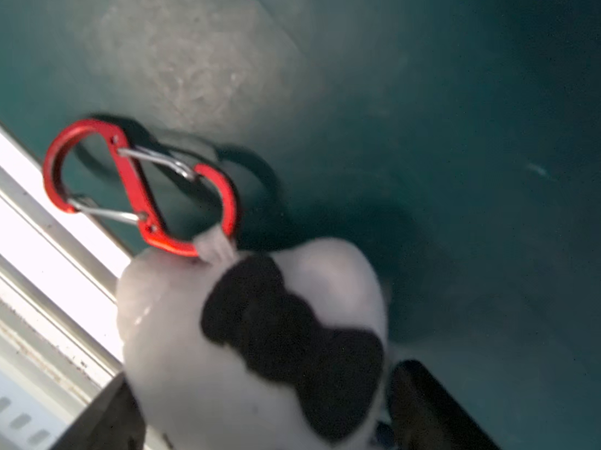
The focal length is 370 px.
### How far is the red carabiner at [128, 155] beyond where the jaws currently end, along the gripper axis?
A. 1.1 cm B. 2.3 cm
B

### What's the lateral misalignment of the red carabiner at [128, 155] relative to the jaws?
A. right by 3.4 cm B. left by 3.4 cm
B

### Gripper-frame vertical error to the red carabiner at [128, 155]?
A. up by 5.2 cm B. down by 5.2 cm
A

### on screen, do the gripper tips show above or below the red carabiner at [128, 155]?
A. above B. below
B

